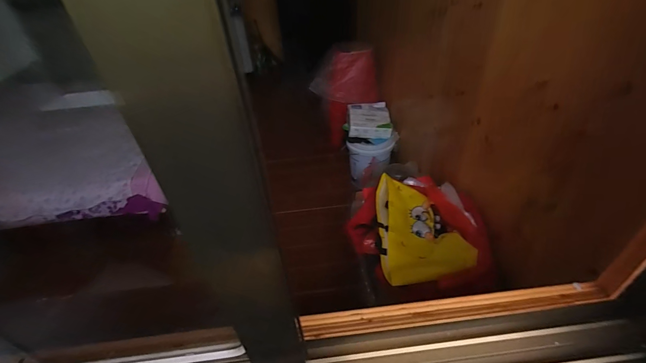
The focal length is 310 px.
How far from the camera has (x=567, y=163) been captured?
76.1 cm

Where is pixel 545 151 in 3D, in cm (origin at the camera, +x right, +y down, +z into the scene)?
(58.6, -8.0, 82.3)

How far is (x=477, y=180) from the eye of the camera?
116.9cm

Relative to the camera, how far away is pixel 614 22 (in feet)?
1.952

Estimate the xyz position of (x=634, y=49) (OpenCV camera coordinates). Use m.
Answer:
(0.555, -0.236, 0.557)

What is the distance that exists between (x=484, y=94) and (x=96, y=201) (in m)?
2.145

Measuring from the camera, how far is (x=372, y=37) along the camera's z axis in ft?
7.416

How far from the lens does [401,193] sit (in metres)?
1.300

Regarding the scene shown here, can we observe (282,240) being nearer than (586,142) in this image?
No

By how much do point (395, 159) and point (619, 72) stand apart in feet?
4.793

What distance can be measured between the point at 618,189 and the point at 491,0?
27.75 inches

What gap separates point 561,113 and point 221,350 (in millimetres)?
878

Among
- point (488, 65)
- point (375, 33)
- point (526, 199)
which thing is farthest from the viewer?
point (375, 33)

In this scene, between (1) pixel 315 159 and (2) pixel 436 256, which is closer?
(2) pixel 436 256

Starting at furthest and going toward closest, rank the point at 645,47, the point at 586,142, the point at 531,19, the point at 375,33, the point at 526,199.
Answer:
1. the point at 375,33
2. the point at 526,199
3. the point at 531,19
4. the point at 586,142
5. the point at 645,47

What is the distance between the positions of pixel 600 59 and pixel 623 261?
471mm

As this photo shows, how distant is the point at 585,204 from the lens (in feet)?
2.345

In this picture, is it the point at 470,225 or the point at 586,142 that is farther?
the point at 470,225

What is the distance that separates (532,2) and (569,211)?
53.6cm

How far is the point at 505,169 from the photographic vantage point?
100.1cm

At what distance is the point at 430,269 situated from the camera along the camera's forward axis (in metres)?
1.034

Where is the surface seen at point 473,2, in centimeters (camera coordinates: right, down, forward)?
(50.8, -60.6, 105.8)

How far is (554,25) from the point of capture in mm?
743
